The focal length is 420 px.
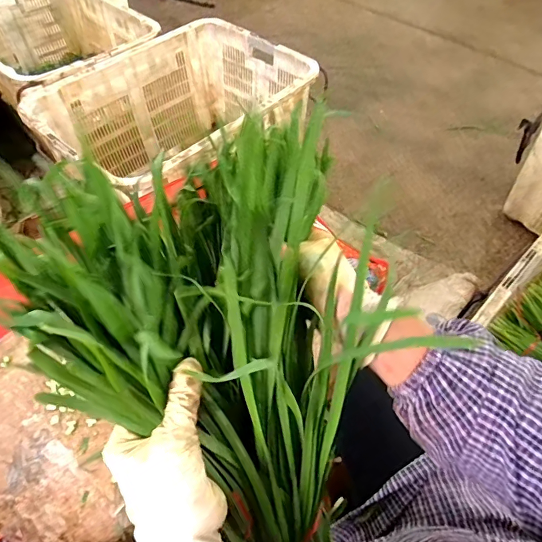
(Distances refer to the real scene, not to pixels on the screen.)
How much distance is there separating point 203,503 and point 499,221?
134.6 cm

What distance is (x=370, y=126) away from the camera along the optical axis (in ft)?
5.304

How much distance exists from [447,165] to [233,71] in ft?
2.700

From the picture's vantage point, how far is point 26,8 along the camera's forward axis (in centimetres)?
163.2

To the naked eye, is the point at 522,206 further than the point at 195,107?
No

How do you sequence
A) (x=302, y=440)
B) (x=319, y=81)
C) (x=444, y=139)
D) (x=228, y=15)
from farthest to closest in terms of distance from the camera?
(x=228, y=15) > (x=444, y=139) > (x=319, y=81) > (x=302, y=440)

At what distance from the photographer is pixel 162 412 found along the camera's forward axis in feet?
0.953

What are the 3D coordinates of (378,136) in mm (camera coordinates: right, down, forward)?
(406, -510, 1588)

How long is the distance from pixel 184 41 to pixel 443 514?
1.412 metres

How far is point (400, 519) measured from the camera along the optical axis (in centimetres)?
46.7

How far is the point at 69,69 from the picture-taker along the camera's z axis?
1165 mm

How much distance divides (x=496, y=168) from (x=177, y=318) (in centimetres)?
150.9

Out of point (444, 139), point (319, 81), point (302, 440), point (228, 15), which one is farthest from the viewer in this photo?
point (228, 15)

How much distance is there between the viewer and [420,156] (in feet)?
5.029

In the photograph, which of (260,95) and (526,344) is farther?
(260,95)

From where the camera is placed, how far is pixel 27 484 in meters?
0.528

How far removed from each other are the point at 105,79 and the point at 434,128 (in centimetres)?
119.9

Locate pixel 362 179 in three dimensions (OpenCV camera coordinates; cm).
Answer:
(31.4, -31.6, 144.5)

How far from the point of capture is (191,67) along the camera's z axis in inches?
55.84

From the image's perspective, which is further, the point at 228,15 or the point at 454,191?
the point at 228,15

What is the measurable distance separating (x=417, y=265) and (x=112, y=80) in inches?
40.15

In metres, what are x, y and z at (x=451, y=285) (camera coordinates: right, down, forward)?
(0.482, 0.039, 1.124)

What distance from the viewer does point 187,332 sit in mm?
304
